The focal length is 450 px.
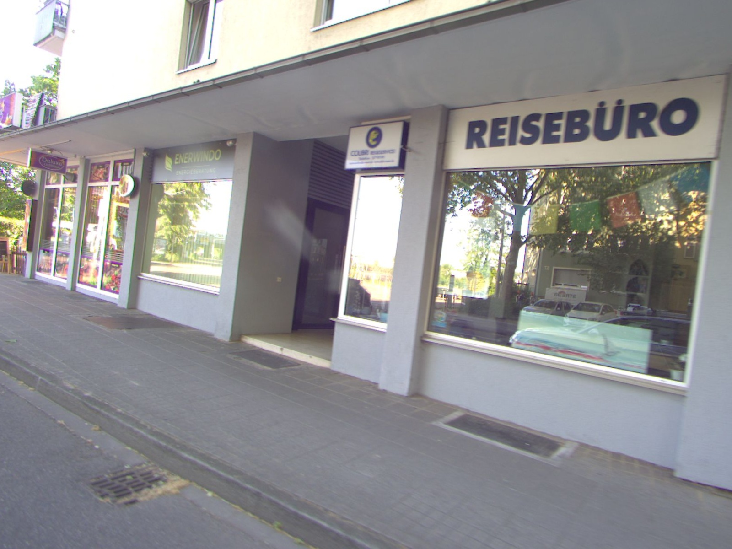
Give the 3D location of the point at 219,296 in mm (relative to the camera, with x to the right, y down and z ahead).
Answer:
(-2317, 347, 7352)

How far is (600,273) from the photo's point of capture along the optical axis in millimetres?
9575

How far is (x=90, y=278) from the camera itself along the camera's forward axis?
35.9 ft

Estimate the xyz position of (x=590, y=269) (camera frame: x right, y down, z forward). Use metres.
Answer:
(4.97, -0.10, 9.68)

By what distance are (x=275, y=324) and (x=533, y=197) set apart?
4605 millimetres

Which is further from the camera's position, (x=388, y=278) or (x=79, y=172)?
(x=79, y=172)

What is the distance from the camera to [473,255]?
4.86 m

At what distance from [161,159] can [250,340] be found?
4.42m

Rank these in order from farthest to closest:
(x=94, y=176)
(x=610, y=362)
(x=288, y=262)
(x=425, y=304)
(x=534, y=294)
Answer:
(x=94, y=176)
(x=534, y=294)
(x=288, y=262)
(x=425, y=304)
(x=610, y=362)

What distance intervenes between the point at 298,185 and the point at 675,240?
7.25 meters

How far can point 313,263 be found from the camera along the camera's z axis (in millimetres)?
8876

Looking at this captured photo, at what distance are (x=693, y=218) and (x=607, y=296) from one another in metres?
3.30

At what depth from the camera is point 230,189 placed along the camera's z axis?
8.68 meters

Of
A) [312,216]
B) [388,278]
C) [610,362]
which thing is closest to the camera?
[610,362]

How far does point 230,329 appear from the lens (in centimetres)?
716

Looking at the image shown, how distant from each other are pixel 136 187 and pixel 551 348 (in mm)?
8514

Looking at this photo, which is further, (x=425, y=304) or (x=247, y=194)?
(x=247, y=194)

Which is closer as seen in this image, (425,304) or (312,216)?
(425,304)

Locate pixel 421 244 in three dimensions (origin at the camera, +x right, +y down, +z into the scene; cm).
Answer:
(62, -32, 503)

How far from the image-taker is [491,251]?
4.74 m

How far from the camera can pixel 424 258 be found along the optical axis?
5.00 m

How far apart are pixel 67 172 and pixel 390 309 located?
1082 centimetres

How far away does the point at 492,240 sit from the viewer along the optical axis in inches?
187
